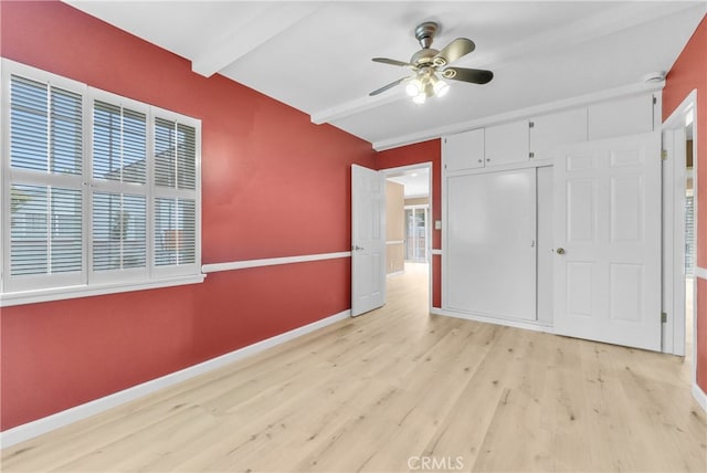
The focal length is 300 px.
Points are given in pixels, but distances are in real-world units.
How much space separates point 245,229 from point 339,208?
1.48 meters

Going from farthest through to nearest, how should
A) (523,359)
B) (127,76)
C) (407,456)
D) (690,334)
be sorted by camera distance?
(690,334) → (523,359) → (127,76) → (407,456)

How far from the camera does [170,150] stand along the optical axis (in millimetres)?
2262

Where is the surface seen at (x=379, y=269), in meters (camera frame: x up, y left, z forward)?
(-0.49, -0.39, 4.51)

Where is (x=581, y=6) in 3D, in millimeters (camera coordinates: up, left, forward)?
(1409, -1395, 1826)

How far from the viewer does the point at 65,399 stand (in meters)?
1.80

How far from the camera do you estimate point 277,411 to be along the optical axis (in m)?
1.93

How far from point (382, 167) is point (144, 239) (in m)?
3.40

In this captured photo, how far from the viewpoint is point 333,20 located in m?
1.95

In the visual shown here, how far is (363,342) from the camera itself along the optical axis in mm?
3143

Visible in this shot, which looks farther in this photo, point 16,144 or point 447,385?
point 447,385

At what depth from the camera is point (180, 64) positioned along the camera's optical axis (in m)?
2.33

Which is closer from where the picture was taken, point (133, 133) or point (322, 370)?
point (133, 133)

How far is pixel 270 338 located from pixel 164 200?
1624 mm

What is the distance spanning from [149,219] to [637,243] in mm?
4259

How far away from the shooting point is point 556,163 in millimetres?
3236

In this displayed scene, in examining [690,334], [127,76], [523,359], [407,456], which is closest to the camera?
[407,456]

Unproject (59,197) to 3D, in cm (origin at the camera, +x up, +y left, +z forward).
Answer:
(23, 173, 176)

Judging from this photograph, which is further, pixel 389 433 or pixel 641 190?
pixel 641 190

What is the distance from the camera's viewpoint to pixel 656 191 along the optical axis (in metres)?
2.79

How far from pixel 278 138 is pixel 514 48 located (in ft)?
7.28

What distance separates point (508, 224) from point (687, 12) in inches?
85.9

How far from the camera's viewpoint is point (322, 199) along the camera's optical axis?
12.2ft
